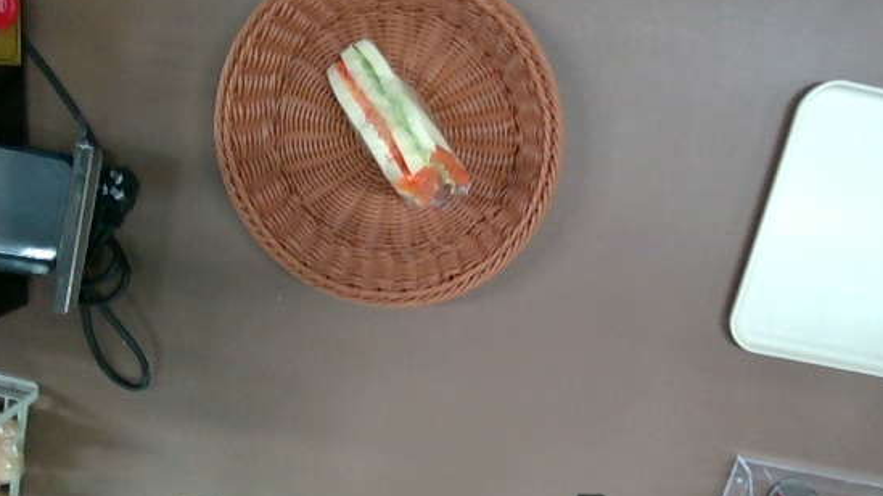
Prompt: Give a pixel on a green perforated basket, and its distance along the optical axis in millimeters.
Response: I can't spot any green perforated basket.

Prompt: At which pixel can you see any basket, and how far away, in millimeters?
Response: (287, 198), 573 mm

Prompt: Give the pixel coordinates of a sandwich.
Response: (394, 128)

